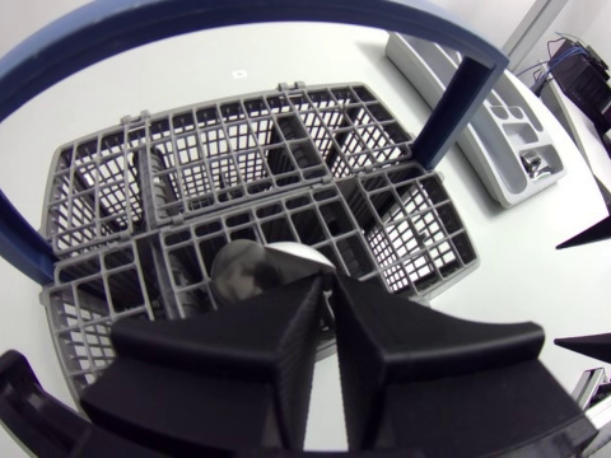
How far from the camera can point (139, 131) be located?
140 mm

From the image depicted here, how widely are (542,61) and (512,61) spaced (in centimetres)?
70.0

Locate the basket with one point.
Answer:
[443, 242]

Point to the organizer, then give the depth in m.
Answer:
(507, 140), 0.336 m

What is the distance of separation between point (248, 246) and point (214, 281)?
20 mm

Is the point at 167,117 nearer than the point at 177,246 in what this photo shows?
No

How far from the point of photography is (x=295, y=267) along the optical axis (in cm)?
10.6

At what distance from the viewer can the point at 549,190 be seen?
15.03 inches

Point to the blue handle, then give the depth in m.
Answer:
(467, 88), 0.103 m

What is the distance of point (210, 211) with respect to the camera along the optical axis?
0.124 meters

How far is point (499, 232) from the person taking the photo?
0.311 metres

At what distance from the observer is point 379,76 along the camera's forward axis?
395 millimetres

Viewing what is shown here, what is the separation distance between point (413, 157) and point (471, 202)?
8.49 inches

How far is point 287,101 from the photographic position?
164mm

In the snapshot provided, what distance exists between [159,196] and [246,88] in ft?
0.850

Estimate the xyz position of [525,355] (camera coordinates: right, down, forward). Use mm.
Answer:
(38, 24, 37)

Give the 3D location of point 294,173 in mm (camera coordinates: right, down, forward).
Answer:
(-5, -27, 140)

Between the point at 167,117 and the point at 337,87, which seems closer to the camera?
the point at 167,117

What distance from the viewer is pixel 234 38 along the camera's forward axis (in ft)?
1.228
